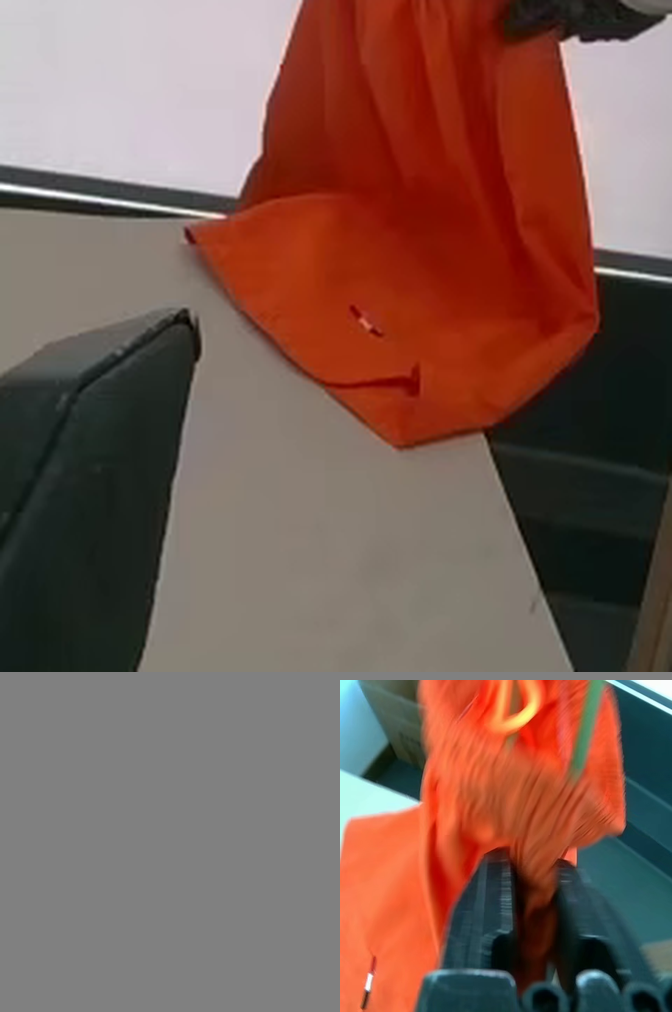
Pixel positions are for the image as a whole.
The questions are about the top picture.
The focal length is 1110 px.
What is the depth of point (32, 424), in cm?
7.6
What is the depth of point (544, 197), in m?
0.574
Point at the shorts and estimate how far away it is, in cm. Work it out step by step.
Pixel: (418, 146)
Opposite edges: (235, 306), (552, 35)
Span in pixels = √((552 − 235)² + (306 − 35)²) = 417 px
Actual span ≈ 21.7 cm
Distance from the camera = focal length × actual span / span in pixels = 1110 × 21.7 / 417 = 57.8 cm
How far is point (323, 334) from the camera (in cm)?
55.9
